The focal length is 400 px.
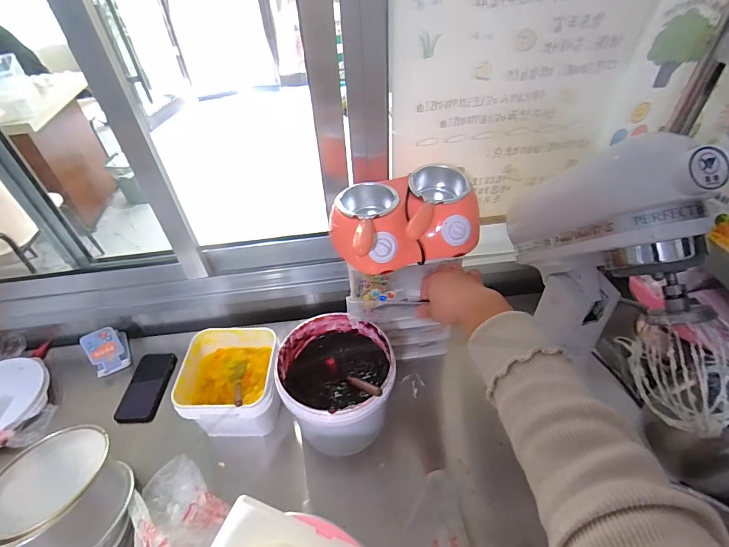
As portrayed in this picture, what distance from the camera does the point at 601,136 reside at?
74.8 centimetres

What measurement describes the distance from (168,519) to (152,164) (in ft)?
1.944

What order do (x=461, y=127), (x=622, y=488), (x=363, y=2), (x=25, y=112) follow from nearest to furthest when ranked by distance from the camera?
(x=622, y=488) → (x=363, y=2) → (x=461, y=127) → (x=25, y=112)

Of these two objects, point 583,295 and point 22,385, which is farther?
point 22,385

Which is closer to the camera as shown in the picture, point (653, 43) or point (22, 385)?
point (653, 43)

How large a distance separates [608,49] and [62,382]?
47.95 inches

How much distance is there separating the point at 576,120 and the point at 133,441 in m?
1.027

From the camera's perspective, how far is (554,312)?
2.256 ft

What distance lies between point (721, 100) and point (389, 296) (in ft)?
2.292

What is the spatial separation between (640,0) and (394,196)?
0.467 m

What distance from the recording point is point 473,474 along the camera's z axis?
68.7 cm

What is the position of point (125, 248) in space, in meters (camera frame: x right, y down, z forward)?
(-1.376, -0.144, 2.266)

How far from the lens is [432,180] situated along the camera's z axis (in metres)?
0.666

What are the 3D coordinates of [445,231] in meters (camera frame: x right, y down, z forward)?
(0.126, -0.065, 0.618)

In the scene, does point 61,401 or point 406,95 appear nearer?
point 406,95

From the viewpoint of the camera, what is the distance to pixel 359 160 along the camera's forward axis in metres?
0.700

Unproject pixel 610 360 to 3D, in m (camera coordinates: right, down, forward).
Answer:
(0.513, 0.183, 0.832)

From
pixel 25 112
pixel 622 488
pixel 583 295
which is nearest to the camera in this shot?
pixel 622 488

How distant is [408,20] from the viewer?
1.931 feet

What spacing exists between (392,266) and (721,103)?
0.676 meters

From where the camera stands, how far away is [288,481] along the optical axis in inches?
31.42

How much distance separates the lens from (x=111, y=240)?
230.7cm

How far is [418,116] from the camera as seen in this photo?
68.5 cm
